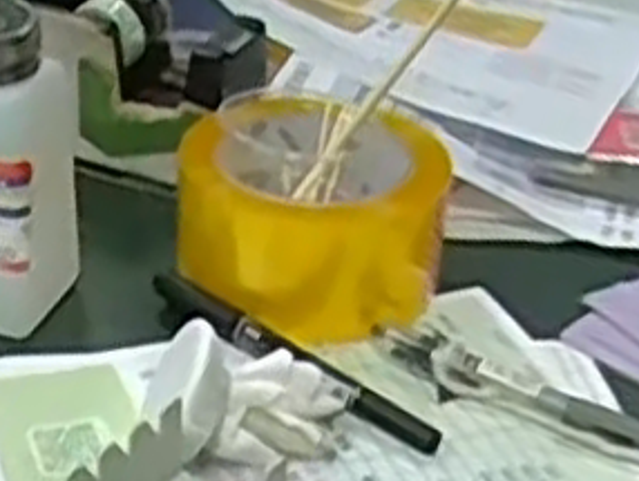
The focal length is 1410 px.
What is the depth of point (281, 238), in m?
0.547
